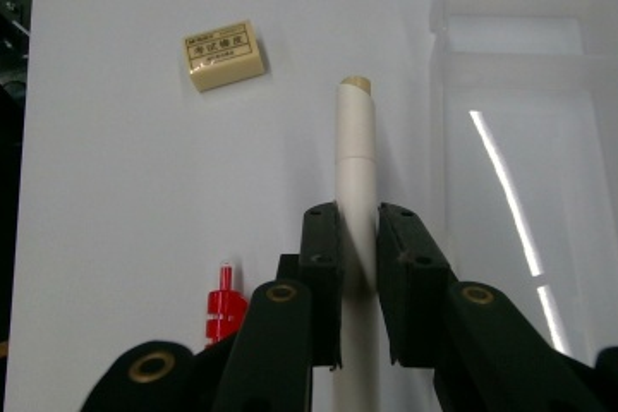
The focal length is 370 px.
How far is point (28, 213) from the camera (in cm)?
15.6
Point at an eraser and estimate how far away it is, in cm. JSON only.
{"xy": [220, 50], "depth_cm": 16.2}
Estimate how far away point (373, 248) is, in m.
0.090
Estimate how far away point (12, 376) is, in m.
0.135
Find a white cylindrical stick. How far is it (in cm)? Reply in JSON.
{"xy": [357, 375], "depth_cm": 8.5}
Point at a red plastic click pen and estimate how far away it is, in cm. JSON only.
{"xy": [225, 301], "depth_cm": 12.8}
